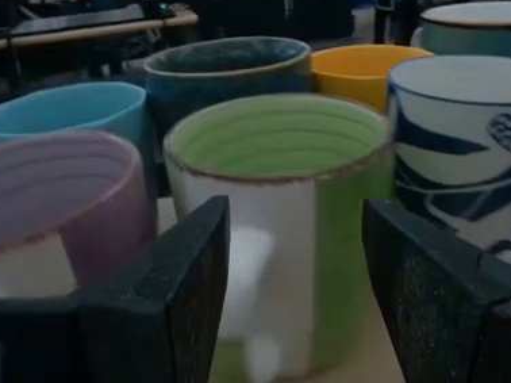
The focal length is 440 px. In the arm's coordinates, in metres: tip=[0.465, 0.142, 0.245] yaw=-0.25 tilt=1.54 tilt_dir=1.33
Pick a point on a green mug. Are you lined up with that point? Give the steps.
Green mug: at (281, 221)
Going straight down, the gripper lands at: (303, 233)
Offset right in the image ≈ -0.004 m
Offset up in the image ≈ 0.029 m
Image right, in the arm's axes = (cos(yaw), sin(yaw)) = (cos(-0.25), sin(-0.25)) = (0.969, -0.247)
Image up, in the arm's axes = (-sin(yaw), cos(yaw)) = (0.247, 0.969)
Move = offset right * image right + offset up * image up = -0.004 * (0.969, -0.247) + 0.029 * (0.247, 0.969) = (0.003, 0.029) m
New position = tip + move = (0.465, 0.142) + (0.003, 0.029) = (0.468, 0.171) m
Length of the move = sqrt(0.003^2 + 0.029^2) = 0.029 m
Lined up (within 0.02 m)? 0.029 >= 0.02, so no
